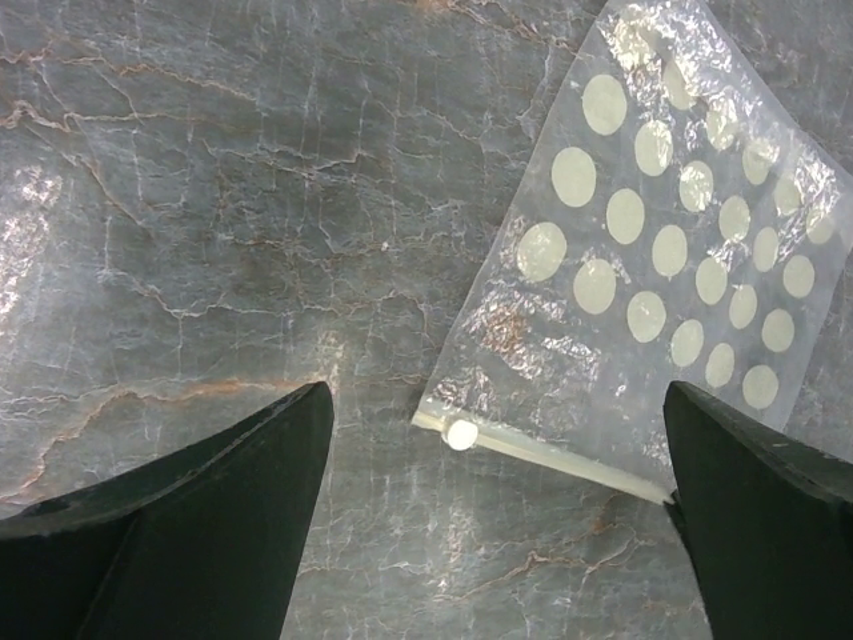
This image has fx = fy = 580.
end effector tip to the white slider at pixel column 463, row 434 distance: 0.129 m.
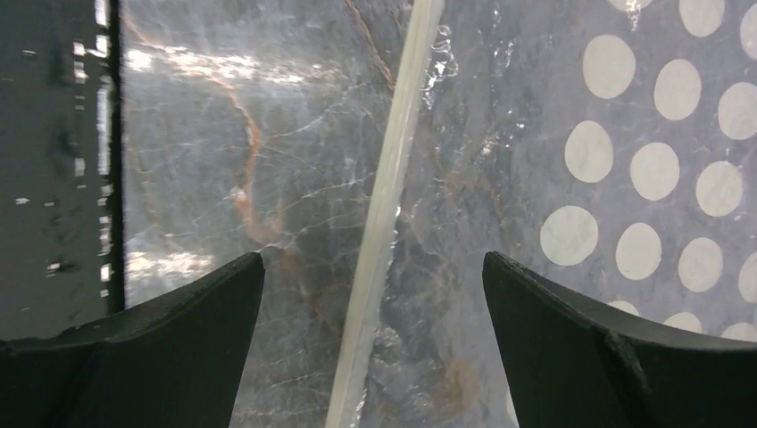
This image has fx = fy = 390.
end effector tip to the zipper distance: 0.030 m.
